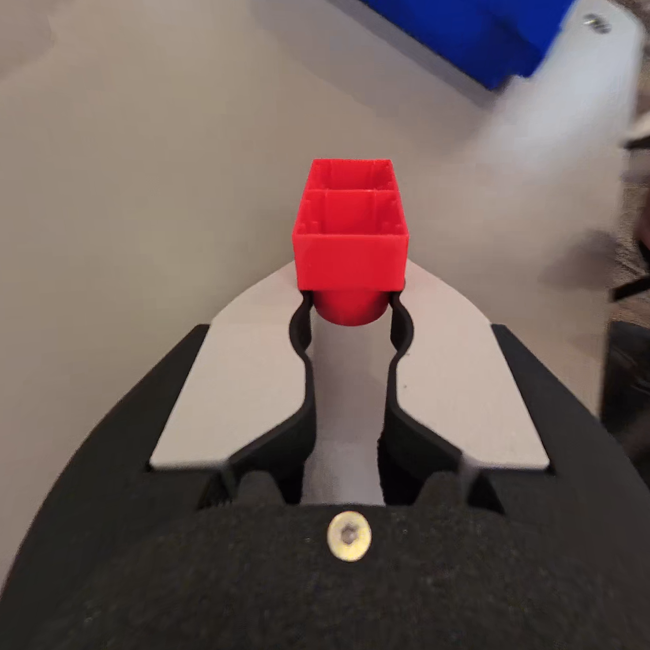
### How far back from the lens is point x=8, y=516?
Point x=8, y=516 sits about 16.2cm away.

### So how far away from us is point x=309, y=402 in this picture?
About 7.6cm.

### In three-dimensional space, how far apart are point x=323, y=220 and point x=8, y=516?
17.2cm

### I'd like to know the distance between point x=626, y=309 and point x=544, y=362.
They're about 134.4cm apart.

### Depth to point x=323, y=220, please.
It's about 11.8cm away.

